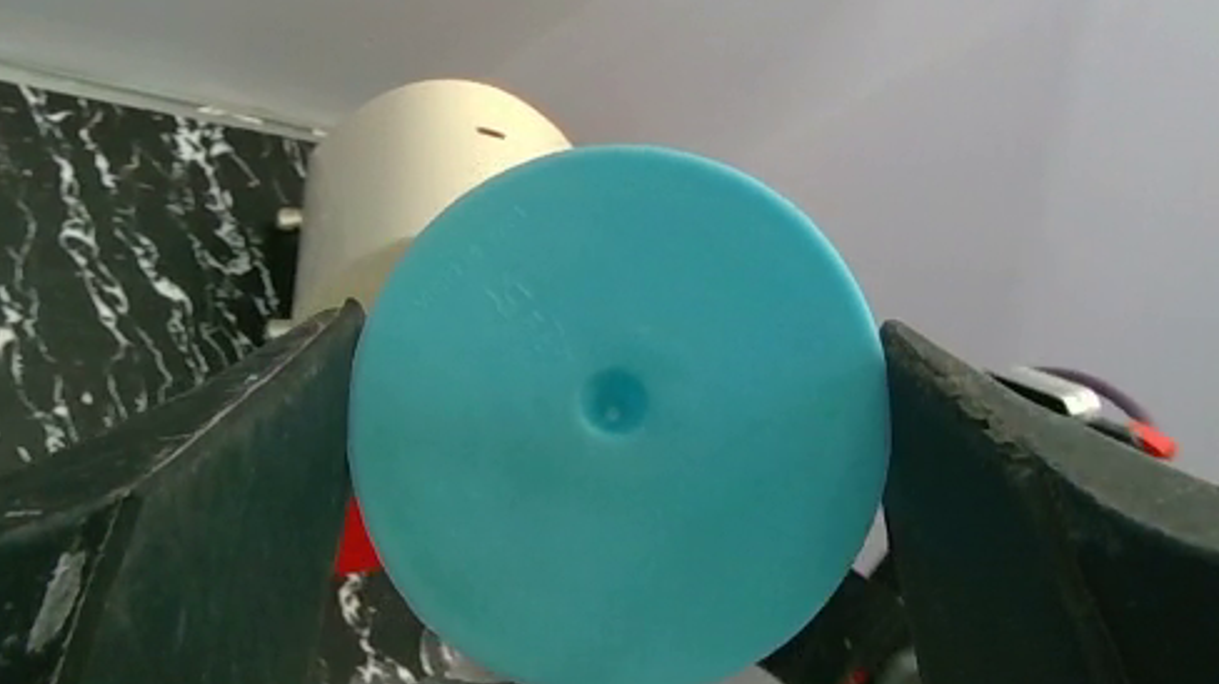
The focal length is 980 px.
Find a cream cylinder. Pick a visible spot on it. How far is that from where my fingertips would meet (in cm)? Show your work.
Where the fingertips would meet: at (614, 328), depth ≈ 14.9 cm
Cream cylinder: at (425, 141), depth ≈ 75.9 cm
Forward = object depth - fingertip depth = 75.9 - 14.9 = 61.0 cm
Right of the fingertips ≈ -15.3 cm
Down from the fingertips ≈ -6.7 cm
Total distance = √(forward² + right² + down²) = √(61.0² + (-15.3)² + (-6.7)²) = 63.2 cm
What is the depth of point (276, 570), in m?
0.107
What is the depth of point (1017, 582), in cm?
8.5
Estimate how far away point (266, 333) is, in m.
0.794
